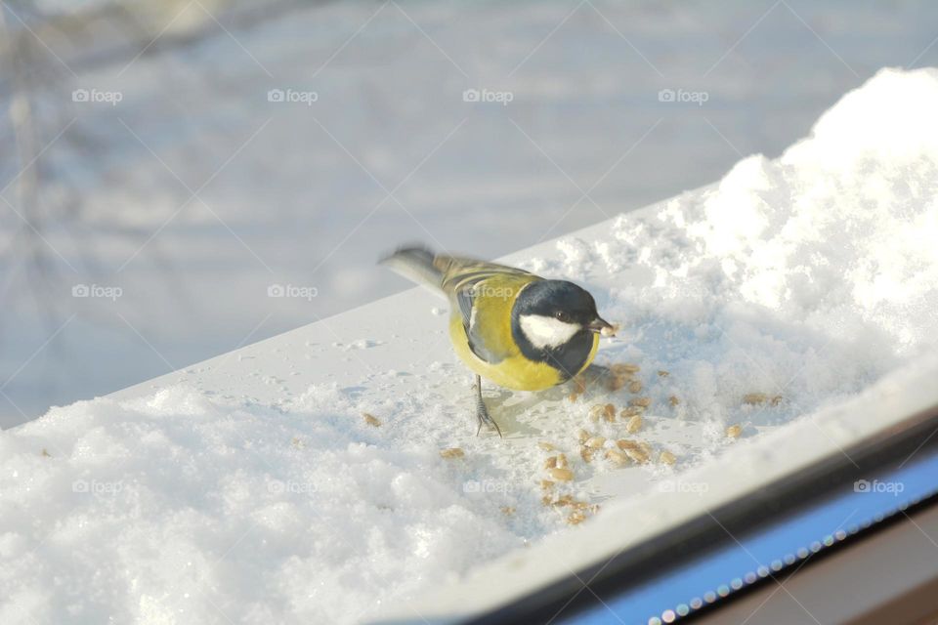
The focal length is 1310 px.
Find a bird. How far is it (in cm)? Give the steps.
Location: (508, 321)
Edges: (389, 255), (588, 364)
Size in pixels = √((588 − 389)² + (364 − 255)²) = 227 px
True size ≈ 9.0 cm
Distance = focal length × true size / size in pixels = 1310 × 9.0 / 227 = 51.9 cm
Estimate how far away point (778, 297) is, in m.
0.53
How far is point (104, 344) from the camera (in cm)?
78.6
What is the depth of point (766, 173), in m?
0.61
